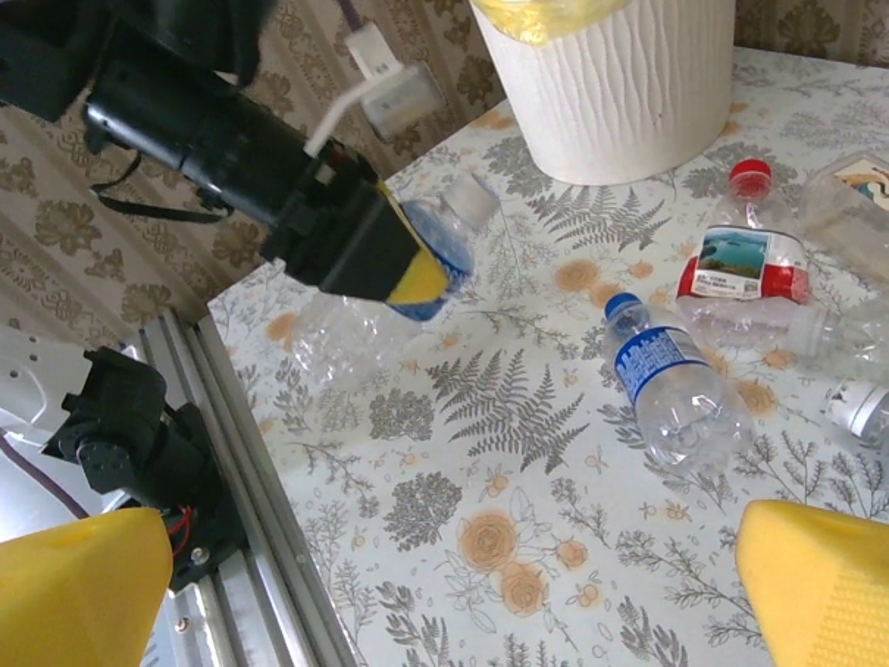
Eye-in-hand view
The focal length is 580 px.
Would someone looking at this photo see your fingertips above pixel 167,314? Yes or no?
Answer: No.
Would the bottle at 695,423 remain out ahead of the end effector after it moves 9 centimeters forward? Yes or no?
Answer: Yes.
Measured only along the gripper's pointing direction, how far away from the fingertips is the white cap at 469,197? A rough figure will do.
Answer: 26 centimeters ahead.
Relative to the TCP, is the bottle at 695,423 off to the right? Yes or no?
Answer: Yes.
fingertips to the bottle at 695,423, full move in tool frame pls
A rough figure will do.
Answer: Go 14 centimeters to the right, 13 centimeters down and 20 centimeters forward.
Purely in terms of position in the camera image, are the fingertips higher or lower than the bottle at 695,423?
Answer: The fingertips are lower in the camera image.
